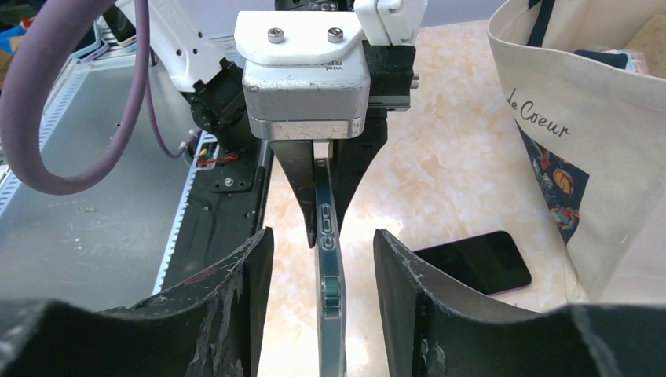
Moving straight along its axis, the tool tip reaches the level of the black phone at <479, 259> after 115 mm.
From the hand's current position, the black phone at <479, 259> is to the right.
